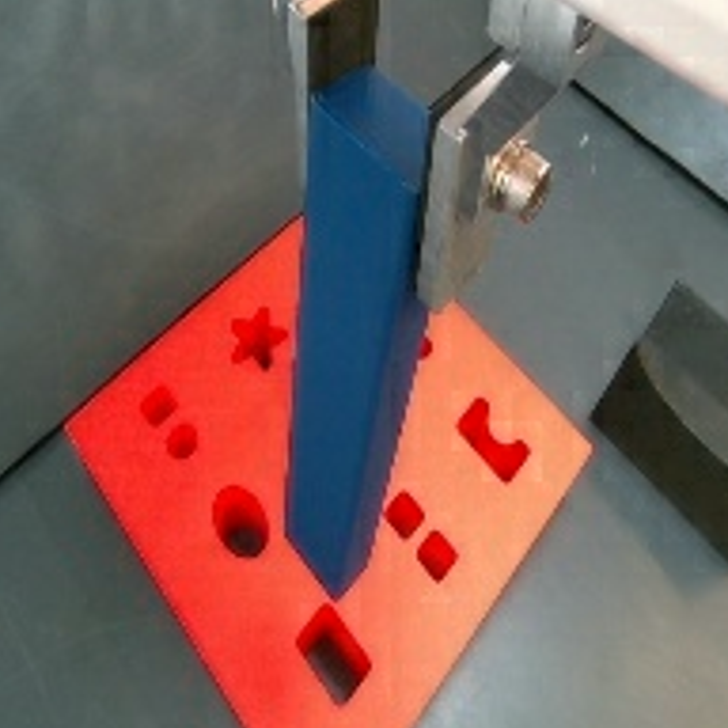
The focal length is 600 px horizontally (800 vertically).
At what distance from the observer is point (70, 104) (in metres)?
0.38

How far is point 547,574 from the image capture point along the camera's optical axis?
38.9 centimetres

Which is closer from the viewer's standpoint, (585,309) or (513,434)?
(513,434)

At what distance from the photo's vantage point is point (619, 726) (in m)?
0.35

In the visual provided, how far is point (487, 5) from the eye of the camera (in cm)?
59.0

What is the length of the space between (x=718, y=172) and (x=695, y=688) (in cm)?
34.7

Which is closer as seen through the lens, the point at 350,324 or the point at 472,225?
the point at 472,225

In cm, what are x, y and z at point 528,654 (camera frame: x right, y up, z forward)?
(10.0, -13.2, 36.8)

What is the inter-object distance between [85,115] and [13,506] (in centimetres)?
19.9

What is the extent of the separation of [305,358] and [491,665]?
24.7 centimetres

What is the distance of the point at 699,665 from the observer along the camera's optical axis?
37.3 centimetres

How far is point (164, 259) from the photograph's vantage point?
42.7 centimetres

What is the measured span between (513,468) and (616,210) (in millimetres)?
247

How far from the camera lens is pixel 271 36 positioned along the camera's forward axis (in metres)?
0.46

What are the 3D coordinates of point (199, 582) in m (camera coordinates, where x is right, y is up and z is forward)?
(-0.089, -0.088, 0.322)

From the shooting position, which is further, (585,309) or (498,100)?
(585,309)

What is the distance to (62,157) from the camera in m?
0.38

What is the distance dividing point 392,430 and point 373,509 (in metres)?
0.04

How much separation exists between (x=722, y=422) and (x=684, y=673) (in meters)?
0.15

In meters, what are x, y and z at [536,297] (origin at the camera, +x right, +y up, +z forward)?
(0.139, 0.040, 0.482)

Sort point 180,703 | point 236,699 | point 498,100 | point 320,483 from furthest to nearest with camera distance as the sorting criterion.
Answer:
point 180,703
point 236,699
point 320,483
point 498,100

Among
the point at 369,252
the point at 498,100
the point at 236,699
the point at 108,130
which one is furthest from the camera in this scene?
the point at 108,130

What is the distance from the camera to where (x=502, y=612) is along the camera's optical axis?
0.38 m
